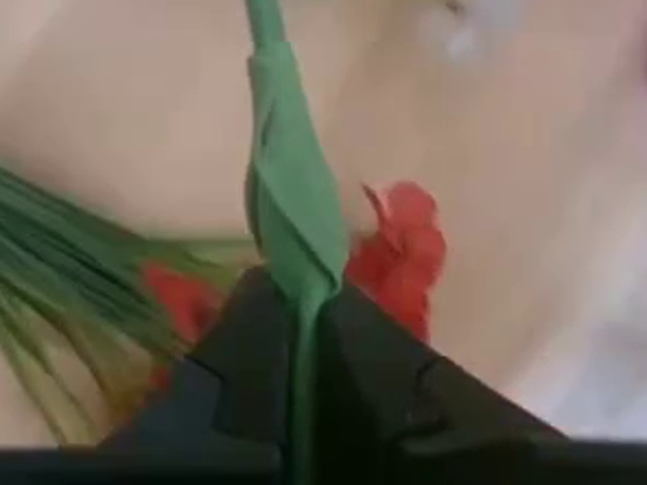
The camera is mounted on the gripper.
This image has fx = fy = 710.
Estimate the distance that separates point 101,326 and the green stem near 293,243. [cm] 10.9 cm.
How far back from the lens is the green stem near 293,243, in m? 0.095 m.
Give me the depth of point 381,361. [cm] 7.7 cm.
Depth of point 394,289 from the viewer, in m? 0.229 m.
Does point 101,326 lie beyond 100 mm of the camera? Yes.
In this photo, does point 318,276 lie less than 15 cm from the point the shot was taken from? Yes.
